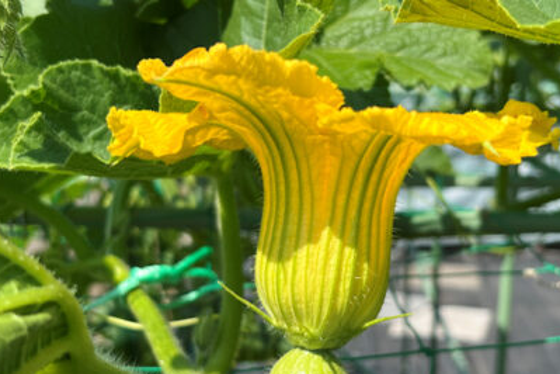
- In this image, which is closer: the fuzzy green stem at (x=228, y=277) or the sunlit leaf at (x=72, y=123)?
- The sunlit leaf.
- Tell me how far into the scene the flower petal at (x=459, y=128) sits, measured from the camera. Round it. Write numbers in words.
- Fifteen inches.
